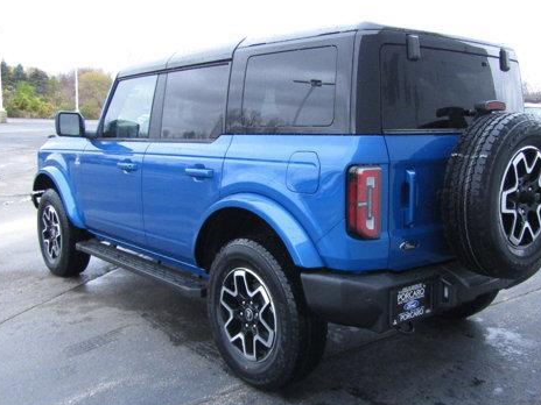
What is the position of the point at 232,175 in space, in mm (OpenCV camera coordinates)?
(-220, -160, 3428)

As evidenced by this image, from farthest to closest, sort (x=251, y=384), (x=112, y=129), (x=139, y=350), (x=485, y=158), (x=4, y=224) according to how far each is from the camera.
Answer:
(x=4, y=224) > (x=112, y=129) > (x=139, y=350) > (x=251, y=384) > (x=485, y=158)

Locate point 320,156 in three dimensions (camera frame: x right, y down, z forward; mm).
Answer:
(248, -230, 2916)

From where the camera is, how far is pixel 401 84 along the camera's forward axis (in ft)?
9.97

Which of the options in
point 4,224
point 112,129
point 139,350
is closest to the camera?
point 139,350

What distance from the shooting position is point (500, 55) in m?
3.69

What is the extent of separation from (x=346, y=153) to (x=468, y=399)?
1.58 m

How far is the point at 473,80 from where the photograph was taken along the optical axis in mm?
3448

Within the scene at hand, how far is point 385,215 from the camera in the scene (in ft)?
9.46

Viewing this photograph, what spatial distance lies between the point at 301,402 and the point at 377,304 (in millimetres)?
826

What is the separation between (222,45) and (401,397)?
2450mm

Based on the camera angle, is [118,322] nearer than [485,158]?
No

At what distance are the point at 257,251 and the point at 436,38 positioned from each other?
155 cm

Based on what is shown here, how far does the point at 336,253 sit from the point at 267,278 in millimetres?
482

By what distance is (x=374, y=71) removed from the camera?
293 cm

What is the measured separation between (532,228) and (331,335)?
1.65 m

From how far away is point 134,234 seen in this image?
15.0ft

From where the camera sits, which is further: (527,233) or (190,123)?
(190,123)

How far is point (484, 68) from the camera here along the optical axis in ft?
11.6

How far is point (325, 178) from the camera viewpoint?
286 centimetres

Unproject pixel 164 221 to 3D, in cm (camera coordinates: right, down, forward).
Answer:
(-73, 13, 413)

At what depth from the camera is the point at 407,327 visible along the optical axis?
3043 mm
